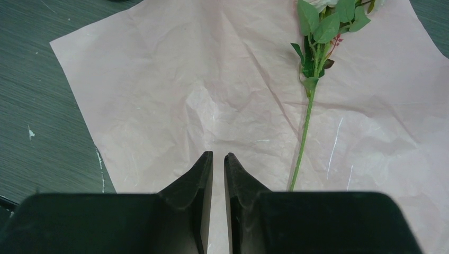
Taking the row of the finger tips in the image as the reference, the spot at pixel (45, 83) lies above it.
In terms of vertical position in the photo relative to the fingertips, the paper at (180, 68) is further up.
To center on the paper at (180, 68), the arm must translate left.
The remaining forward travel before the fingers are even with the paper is 213 mm.
